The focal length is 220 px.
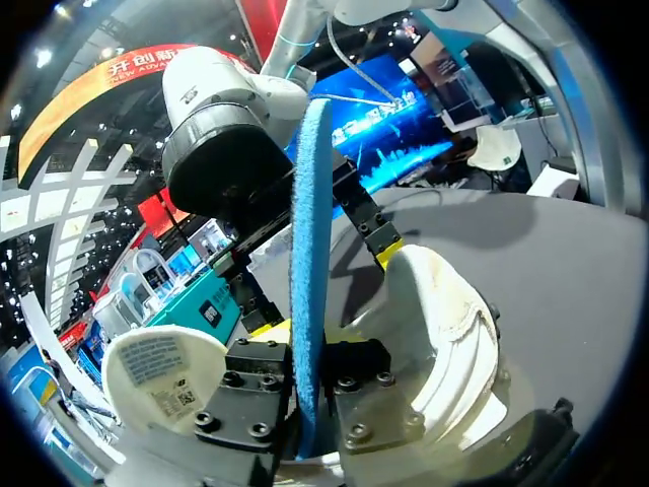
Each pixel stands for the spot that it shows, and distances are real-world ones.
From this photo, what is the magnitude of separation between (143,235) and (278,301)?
7322mm

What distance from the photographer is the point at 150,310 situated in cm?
393.1

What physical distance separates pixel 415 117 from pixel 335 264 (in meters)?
2.436

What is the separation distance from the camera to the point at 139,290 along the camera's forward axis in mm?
4013

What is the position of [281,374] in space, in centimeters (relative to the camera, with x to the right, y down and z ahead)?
(-1.4, 5.1, 7.1)

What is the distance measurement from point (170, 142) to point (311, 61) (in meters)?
6.413

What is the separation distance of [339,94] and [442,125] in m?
1.349

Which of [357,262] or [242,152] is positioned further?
[357,262]

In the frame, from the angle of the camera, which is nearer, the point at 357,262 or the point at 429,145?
the point at 357,262

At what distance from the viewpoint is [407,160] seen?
218.2 cm

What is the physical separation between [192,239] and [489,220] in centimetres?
677.2

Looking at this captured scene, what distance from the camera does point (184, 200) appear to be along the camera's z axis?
101 millimetres

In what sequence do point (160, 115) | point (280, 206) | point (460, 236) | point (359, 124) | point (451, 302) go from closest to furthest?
point (451, 302), point (280, 206), point (460, 236), point (359, 124), point (160, 115)

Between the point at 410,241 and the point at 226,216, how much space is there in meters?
0.297

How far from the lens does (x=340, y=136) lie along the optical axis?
203.8 centimetres

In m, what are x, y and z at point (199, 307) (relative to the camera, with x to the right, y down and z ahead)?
(-0.257, 0.142, 0.403)

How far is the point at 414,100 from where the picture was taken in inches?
76.43

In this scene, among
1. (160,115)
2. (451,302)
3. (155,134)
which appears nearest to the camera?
(451,302)

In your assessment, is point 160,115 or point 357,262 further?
point 160,115

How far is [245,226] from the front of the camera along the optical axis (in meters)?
0.158

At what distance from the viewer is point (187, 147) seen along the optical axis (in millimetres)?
79

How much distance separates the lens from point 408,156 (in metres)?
2.170

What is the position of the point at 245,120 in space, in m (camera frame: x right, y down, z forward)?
(-0.036, -0.061, 0.091)
